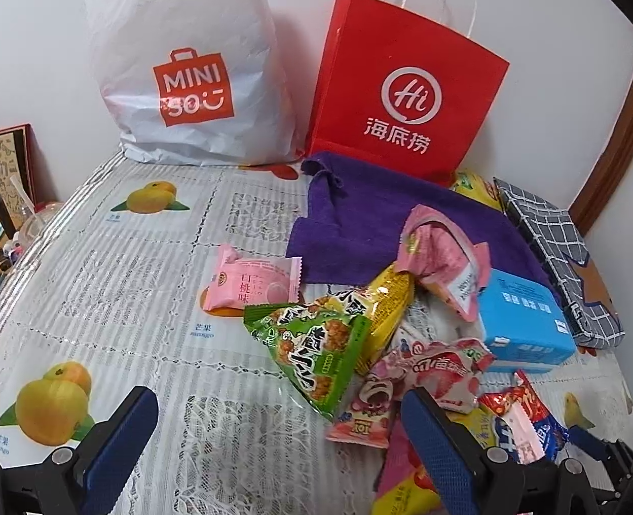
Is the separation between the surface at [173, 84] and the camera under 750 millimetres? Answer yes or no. Yes
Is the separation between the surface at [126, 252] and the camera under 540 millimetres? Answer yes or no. Yes
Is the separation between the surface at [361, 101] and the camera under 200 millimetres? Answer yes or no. No
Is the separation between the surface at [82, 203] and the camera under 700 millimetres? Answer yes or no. Yes
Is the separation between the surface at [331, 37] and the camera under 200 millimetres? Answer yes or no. No
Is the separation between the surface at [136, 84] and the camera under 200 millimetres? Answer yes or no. No
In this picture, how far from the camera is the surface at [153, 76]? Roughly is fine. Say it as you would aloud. Two hundred ninety-three millimetres
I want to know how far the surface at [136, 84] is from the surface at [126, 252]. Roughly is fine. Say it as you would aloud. Two hundred twenty-seven millimetres
